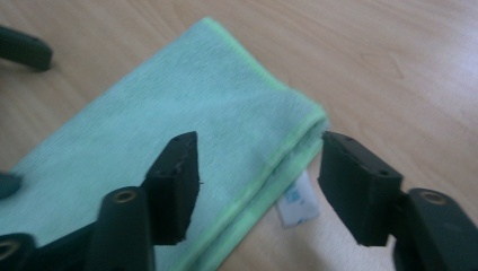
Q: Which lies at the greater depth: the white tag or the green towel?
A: The green towel
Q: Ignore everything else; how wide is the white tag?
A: About 21 millimetres
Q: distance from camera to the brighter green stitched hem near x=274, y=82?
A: About 158 millimetres
